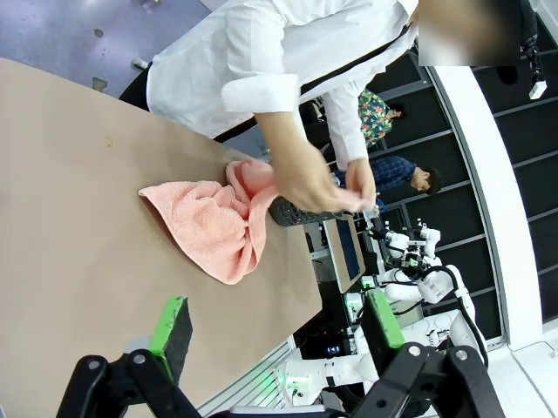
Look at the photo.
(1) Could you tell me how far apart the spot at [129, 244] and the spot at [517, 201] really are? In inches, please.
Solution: Approx. 161.9 inches.
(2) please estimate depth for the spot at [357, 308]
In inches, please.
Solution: Approx. 84.2 inches.
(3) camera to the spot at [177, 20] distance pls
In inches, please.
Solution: Approx. 96.7 inches.
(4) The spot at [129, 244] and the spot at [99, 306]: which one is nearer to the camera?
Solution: The spot at [99, 306].
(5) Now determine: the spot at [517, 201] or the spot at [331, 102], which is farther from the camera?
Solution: The spot at [517, 201].
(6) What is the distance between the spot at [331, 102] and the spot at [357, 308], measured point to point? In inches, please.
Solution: Approx. 65.3 inches.
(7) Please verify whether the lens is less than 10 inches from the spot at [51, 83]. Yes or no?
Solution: No.
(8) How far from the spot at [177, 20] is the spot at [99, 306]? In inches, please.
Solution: Approx. 114.4 inches.
